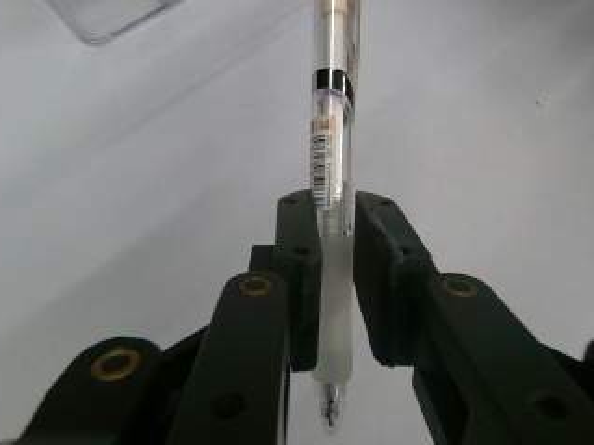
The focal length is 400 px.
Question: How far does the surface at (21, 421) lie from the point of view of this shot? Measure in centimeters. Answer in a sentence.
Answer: The estimated depth of the surface at (21, 421) from the camera is 14.7 cm.

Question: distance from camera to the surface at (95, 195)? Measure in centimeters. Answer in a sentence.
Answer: From the lens, the surface at (95, 195) is about 17.1 cm away.

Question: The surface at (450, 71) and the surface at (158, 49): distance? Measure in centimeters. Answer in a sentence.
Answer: Measured in 3D, the distance from the surface at (450, 71) to the surface at (158, 49) is 16.0 cm.

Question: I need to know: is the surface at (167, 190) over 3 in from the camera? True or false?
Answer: true

